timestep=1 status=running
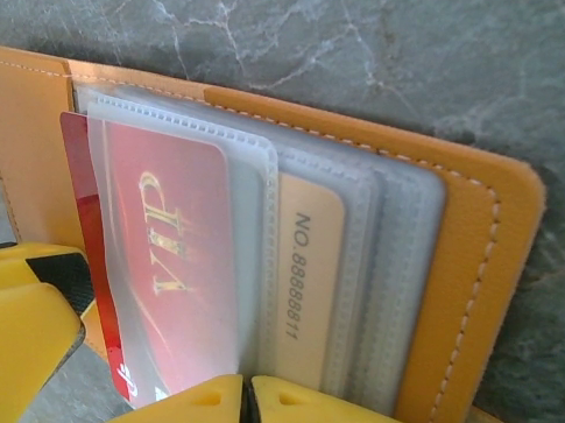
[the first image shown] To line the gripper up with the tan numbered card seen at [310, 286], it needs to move 0.3 inches right.
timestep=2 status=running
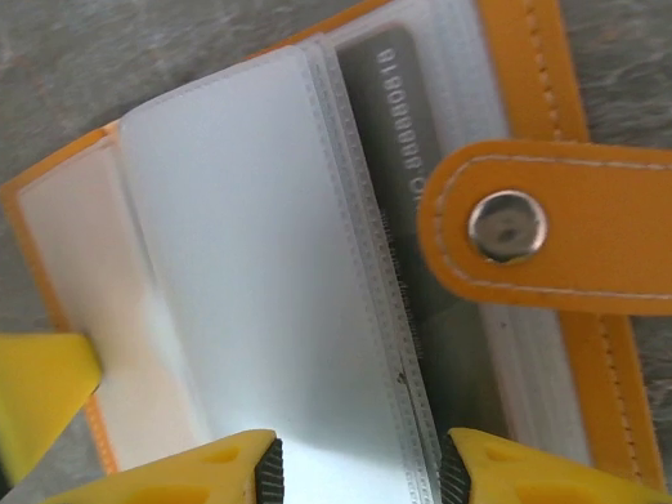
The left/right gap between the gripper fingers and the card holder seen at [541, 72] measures 1.2 inches right.
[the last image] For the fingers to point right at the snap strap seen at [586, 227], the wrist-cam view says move up.
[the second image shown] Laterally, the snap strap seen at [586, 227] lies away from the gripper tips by 1.3 inches right.
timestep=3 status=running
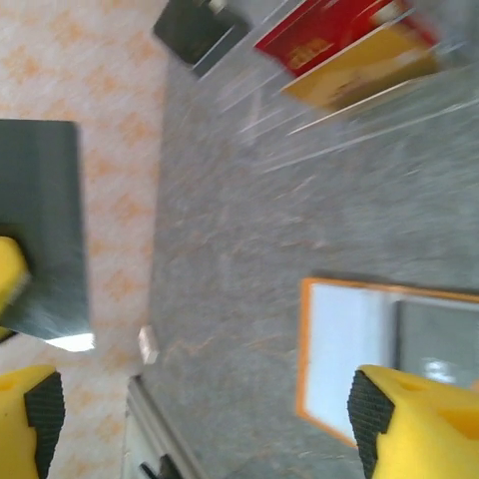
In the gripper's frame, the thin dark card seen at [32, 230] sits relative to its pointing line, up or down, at 0.5 inches up.
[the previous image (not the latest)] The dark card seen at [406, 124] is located 2.4 inches from the end effector's fingertips.
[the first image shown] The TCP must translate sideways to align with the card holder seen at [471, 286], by 1.1 inches right.
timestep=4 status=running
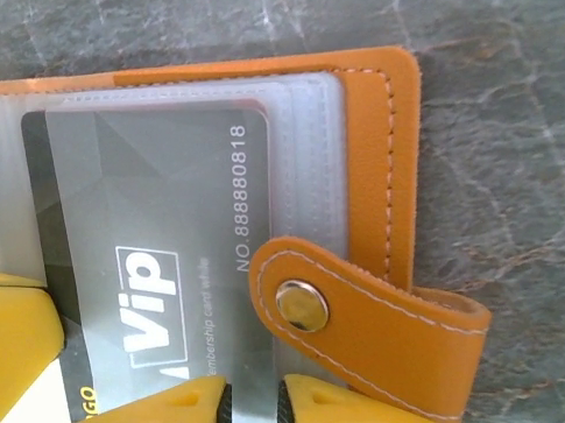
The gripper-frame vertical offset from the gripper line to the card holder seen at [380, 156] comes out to 2.0 inches up.
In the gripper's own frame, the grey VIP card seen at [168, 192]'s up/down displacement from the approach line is 1.6 inches up.
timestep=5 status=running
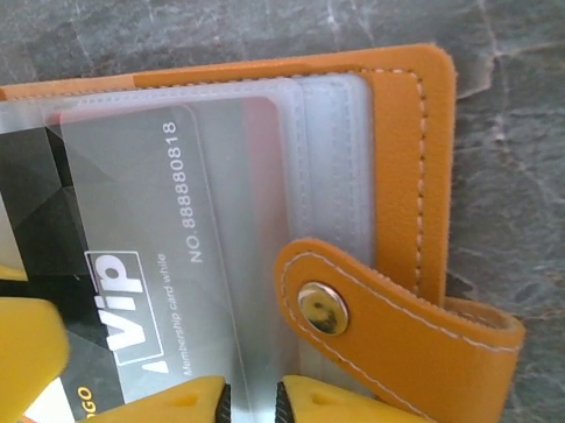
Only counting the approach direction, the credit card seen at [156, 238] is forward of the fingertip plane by 0.5 inches.
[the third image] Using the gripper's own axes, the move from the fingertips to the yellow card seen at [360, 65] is 3.4 inches right, 2.5 inches up and 6.5 inches forward.
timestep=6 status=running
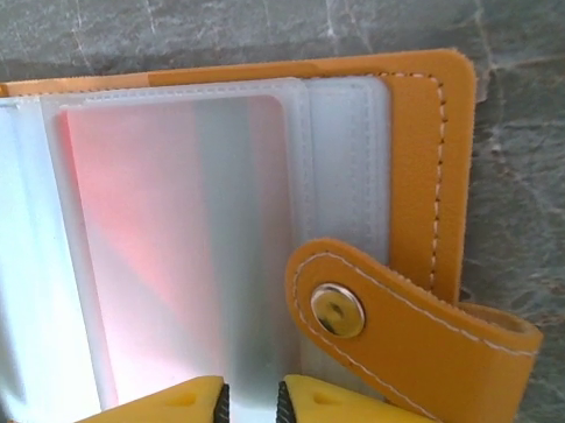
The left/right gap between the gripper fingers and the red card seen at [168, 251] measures 0.7 inches left.
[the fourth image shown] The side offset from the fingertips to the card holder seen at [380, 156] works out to 0.8 inches right.
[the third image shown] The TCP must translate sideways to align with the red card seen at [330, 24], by 2.6 inches right.
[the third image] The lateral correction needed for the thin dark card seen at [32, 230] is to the left.
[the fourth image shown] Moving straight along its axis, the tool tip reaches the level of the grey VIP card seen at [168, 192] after 0.4 inches.
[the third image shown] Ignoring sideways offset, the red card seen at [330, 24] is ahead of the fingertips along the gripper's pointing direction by 6.6 inches.
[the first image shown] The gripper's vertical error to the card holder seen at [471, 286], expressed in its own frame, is 1.5 inches up.
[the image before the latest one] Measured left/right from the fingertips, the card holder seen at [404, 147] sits 0.9 inches right.
